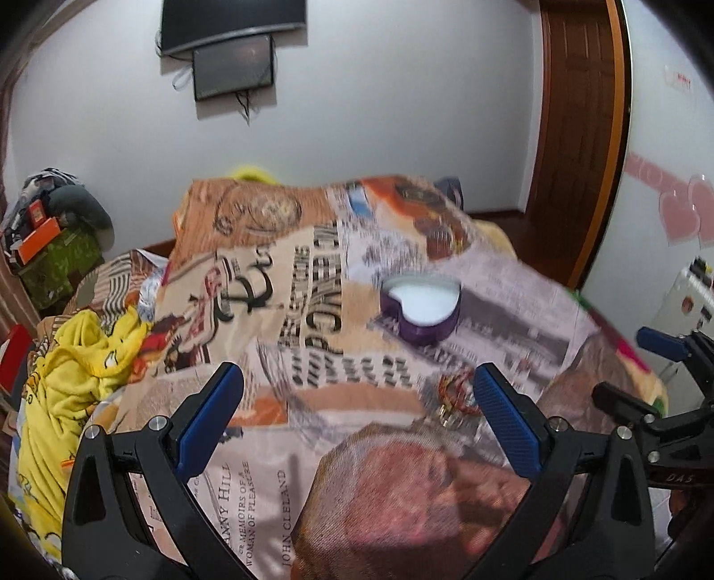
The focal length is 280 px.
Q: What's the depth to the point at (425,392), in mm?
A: around 238 millimeters
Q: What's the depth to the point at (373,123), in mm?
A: around 1320 millimeters
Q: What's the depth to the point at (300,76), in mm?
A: around 1054 millimeters
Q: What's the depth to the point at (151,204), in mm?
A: around 1150 millimeters
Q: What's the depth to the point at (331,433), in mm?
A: around 176 millimeters
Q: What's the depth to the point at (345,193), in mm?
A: around 831 millimeters
